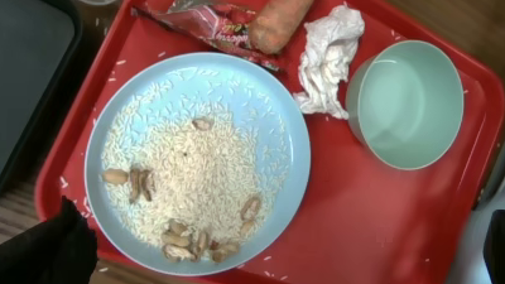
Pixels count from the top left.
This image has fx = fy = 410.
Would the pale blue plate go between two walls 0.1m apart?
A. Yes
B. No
B
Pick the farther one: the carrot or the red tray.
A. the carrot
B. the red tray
B
